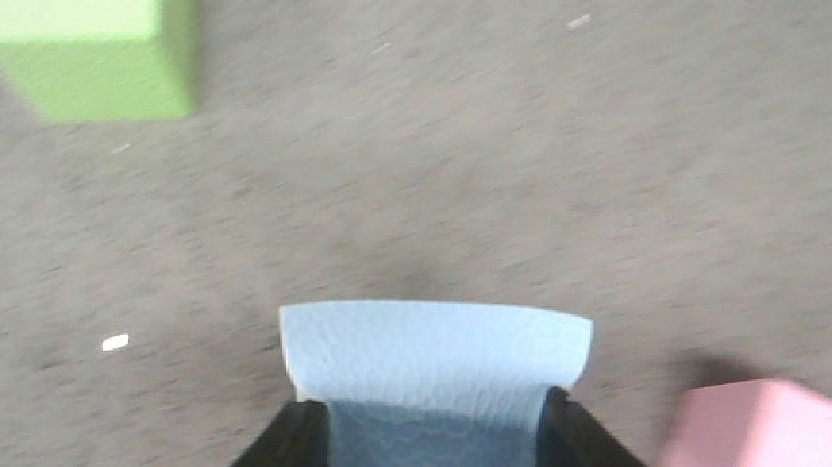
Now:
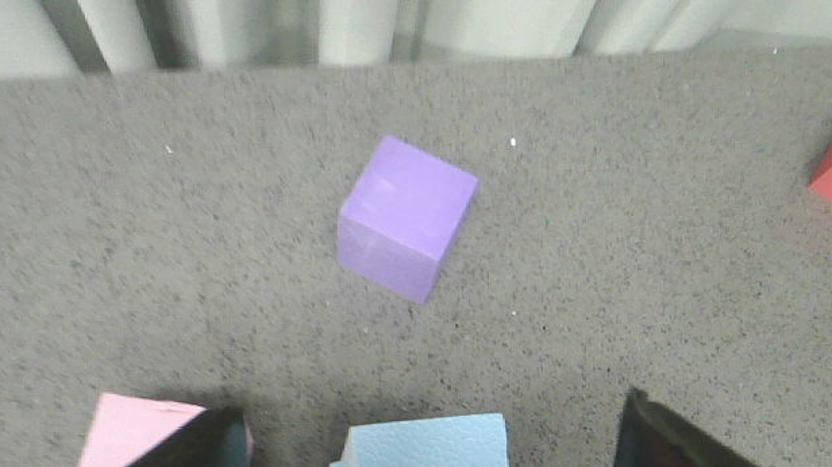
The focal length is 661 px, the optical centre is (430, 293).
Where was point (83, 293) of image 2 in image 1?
[639, 221]
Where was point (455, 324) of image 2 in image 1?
out of view
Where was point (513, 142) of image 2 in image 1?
out of view
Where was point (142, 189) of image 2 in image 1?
[703, 101]
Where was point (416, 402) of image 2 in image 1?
out of view
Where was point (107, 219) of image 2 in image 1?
[664, 133]
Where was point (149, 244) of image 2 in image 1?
[709, 175]
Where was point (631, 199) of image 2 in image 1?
out of view
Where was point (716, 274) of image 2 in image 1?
out of view
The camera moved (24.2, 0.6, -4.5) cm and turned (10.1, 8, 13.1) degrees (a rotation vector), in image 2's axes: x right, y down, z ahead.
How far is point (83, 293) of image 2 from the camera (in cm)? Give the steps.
Match in image 1: (639, 221)
Lens distortion: small
With the camera's turn undone = (639, 221) rotated by (-10.1, -8, -13.1) degrees = (533, 304)
Shift in x = 533 - 83 = 450 px
Pixels from centre = 533 - 430 = 103 px
Depth = (focal length * move right - pixels from centre * move ahead) / shift = (661 * 24.2 - 103 * (-4.5)) / 450 = (15996.2 - (-463.5)) / 450 = 16459.7 / 450 = 36.6 cm
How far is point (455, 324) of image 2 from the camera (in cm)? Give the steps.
Match in image 1: out of view, so can't triangulate
Depth by eye ≈ 39.9 cm
